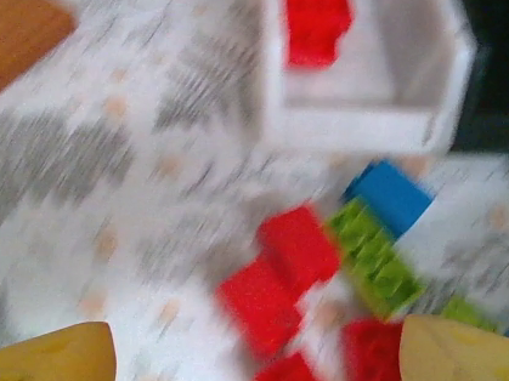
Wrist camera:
Which direction word would mislead someone about where the blue lego at pixel [383, 187] is relative to the red plastic lego brick at pixel [253, 295], left or right?
Left.
If the photo were read like a map with north at the top, which of the blue lego at pixel [383, 187] or the red plastic lego brick at pixel [253, 295] would be further south?
The red plastic lego brick.
If this image were mirrored left-to-right, would the red plastic lego brick at pixel [253, 295] then be to the right or left of the blue lego at pixel [383, 187]?
Right.
If this photo were rotated 180 degrees, which would then sit nearer the bottom edge, the lime green lego at pixel [385, 283] or the blue lego at pixel [383, 187]?
The blue lego.
